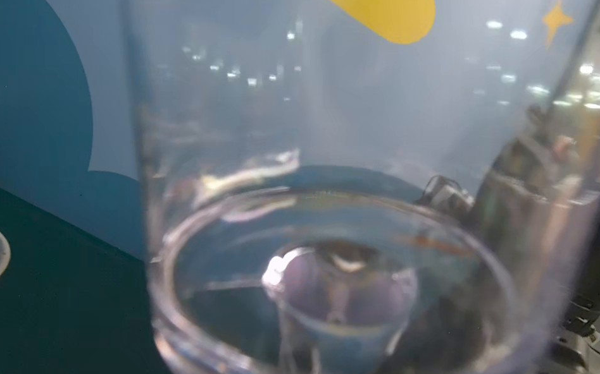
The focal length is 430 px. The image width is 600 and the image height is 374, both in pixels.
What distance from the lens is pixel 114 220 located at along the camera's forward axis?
2.549ft

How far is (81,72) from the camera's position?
0.696m

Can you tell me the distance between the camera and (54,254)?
2.152 ft

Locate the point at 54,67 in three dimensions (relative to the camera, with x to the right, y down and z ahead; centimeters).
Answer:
(-38.4, -17.1, 69.8)

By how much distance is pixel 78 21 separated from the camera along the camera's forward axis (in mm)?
670

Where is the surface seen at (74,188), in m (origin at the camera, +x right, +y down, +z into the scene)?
(-0.396, 0.006, 0.765)

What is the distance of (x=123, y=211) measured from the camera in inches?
30.30

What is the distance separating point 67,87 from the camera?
0.706 meters

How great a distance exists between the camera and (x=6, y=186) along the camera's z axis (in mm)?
778

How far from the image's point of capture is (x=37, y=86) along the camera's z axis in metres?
0.712

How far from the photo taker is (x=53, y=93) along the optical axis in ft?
2.340
